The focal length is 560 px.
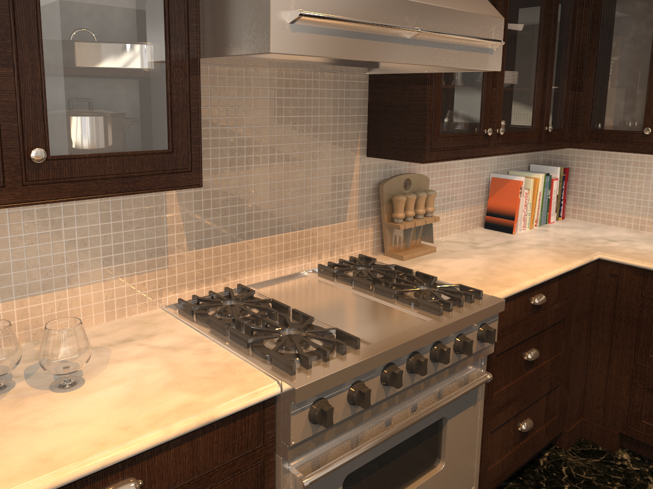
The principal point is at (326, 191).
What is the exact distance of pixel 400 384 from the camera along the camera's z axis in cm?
152

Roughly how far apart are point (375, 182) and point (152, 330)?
3.71ft

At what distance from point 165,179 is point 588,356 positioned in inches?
85.8

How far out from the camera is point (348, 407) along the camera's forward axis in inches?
57.4

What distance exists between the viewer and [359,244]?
2372 millimetres

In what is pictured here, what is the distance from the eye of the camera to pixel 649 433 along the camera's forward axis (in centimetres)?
246

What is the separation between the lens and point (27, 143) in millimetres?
1193

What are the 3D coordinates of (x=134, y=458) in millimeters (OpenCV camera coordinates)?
(-383, 532, 1121)

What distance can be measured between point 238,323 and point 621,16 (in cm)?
230

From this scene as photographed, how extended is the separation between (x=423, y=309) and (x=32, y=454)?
115cm

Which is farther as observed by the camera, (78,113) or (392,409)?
(392,409)

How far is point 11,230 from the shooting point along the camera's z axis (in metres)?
1.47

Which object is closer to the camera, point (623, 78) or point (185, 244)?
point (185, 244)

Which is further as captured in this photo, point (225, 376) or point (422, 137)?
point (422, 137)

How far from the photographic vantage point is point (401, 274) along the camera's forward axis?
2088 mm

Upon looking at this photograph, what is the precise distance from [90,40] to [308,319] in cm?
93

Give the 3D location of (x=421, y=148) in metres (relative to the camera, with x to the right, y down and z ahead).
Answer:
(0.36, -0.16, 2.11)

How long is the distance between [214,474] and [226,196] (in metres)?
0.89

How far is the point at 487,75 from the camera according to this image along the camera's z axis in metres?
2.31

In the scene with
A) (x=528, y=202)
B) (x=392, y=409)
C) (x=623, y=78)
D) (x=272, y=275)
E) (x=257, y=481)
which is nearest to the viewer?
(x=257, y=481)

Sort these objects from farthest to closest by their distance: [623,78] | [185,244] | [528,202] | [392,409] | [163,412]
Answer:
[528,202] > [623,78] > [185,244] > [392,409] > [163,412]

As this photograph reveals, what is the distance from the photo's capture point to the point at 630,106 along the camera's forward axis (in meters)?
2.67

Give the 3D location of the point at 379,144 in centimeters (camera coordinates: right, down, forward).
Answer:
(21, -19, 227)
